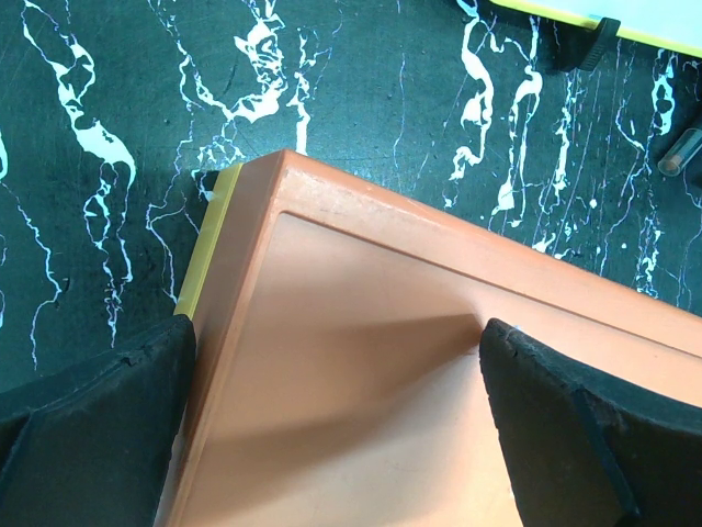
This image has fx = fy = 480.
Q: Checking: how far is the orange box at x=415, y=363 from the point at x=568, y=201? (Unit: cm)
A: around 25.3 cm
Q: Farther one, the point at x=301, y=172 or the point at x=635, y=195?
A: the point at x=635, y=195
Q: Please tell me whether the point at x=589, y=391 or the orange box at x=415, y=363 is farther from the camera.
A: the orange box at x=415, y=363
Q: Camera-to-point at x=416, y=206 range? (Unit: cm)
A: around 13.3 cm
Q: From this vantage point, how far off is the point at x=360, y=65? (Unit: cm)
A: around 27.1 cm
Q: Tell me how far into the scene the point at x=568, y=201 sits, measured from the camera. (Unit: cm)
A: around 34.2 cm
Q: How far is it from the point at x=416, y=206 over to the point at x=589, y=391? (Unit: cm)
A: around 6.5 cm
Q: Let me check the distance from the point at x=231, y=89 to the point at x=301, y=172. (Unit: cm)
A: around 15.3 cm
